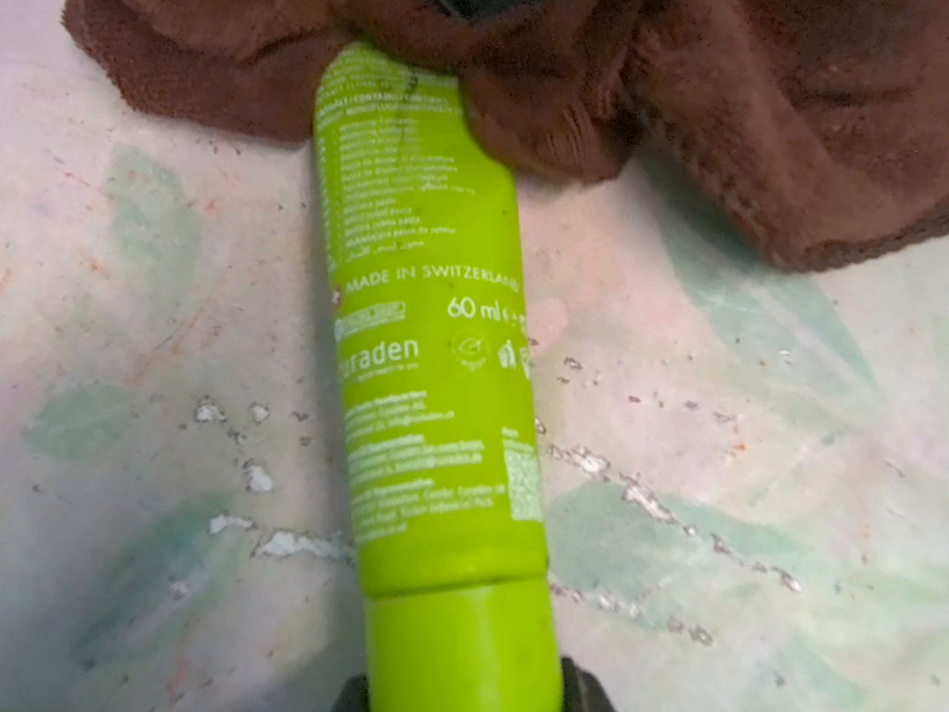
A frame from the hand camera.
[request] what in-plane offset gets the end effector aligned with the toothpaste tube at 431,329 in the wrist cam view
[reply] left: 6 mm, then up: 48 mm
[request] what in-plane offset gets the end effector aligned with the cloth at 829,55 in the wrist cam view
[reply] right: 72 mm, then up: 82 mm
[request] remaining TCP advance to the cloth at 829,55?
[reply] 68 mm
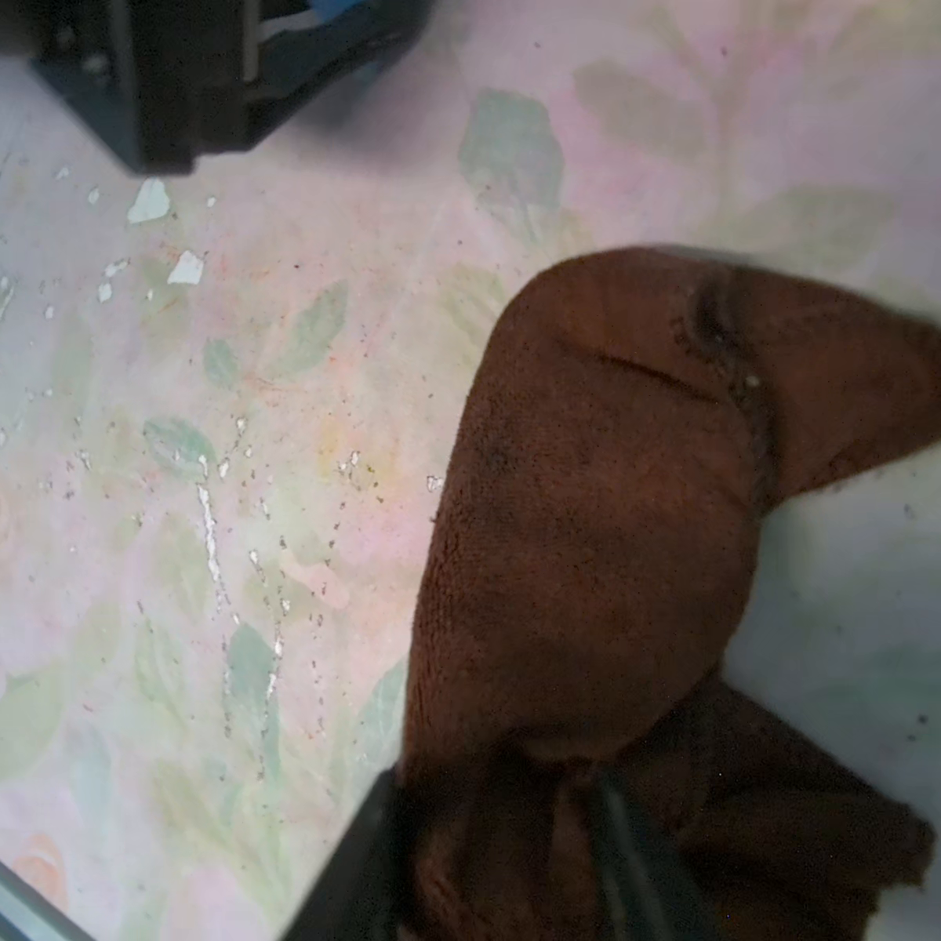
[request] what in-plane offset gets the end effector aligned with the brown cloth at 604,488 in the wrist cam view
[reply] right: 28 mm, then up: 32 mm
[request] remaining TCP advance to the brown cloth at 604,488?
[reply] 48 mm
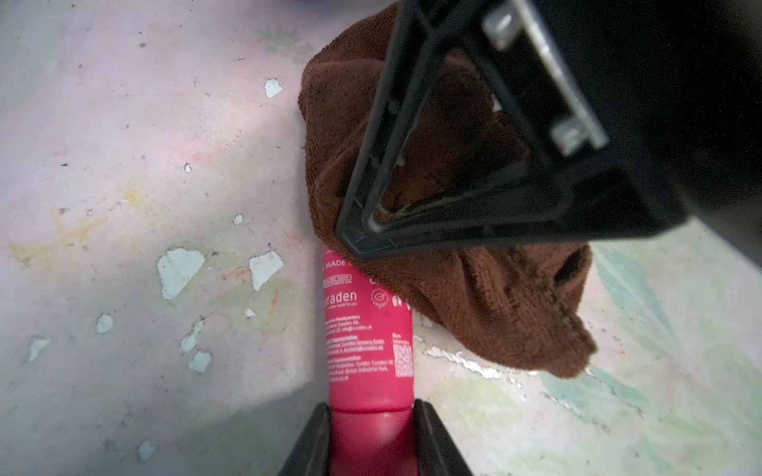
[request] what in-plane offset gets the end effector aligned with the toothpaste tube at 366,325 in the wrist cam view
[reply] left: 2 mm, then up: 28 mm
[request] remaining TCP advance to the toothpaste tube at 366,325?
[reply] 7 mm
